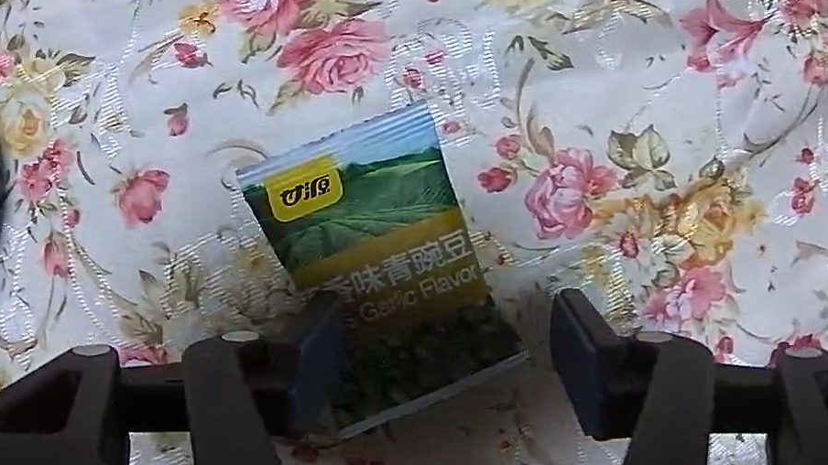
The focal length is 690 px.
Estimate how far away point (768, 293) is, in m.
0.188
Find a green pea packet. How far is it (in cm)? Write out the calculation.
Pixel: (359, 212)
Edges: (329, 136), (433, 401)
Span in the image = sqrt((433 - 329)^2 + (401 - 136)^2) = 285 px
Real span: about 7.5 cm
Depth = focal length * real span / span in the image = 690 * 7.5 / 285 = 18.2 cm
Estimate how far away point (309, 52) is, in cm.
18.5
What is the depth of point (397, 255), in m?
0.170
